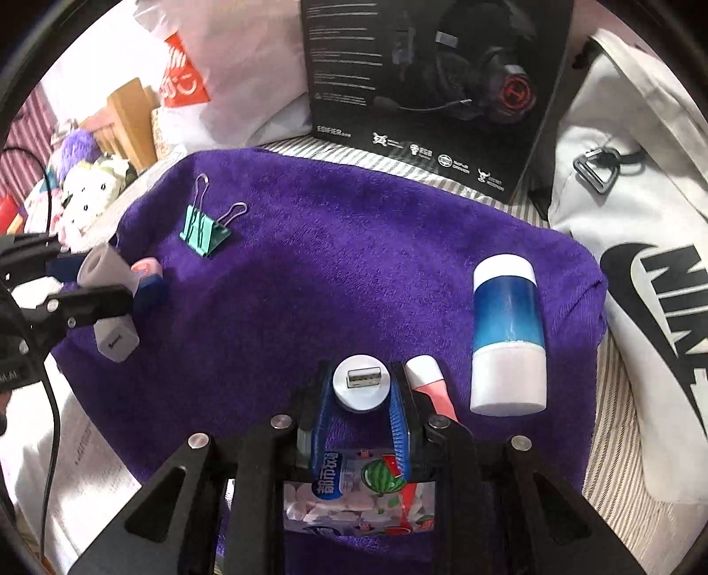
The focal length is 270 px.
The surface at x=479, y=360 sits 108 mm from the camera.
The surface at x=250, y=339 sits 138 mm from the camera.
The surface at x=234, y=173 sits 187 mm from the camera.
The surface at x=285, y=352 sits 134 mm from the camera.
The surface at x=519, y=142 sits 152 mm from the camera.
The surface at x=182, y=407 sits 117 mm from the camera.
